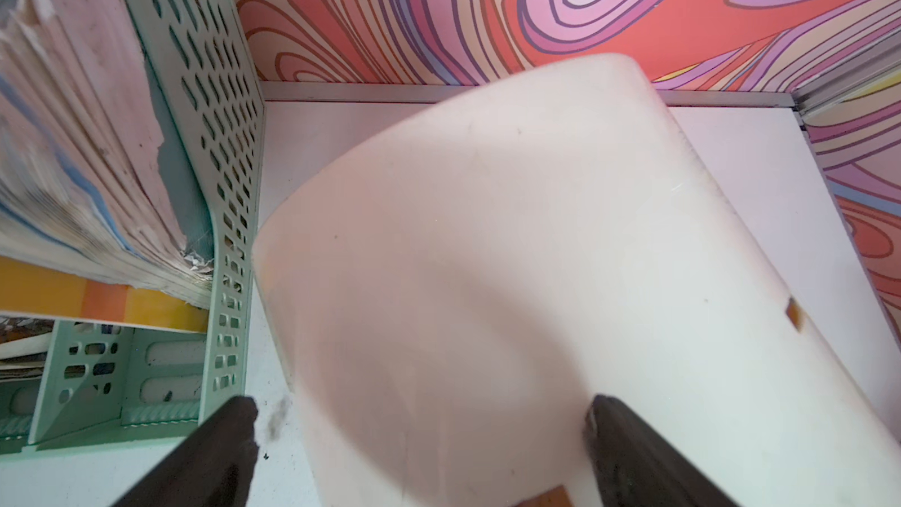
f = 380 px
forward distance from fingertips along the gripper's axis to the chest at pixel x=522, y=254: 2.9 cm
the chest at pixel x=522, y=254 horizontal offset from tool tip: right by 2.9 cm
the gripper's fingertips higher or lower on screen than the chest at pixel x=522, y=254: lower
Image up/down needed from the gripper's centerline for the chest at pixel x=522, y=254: up
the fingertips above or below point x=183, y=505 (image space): above
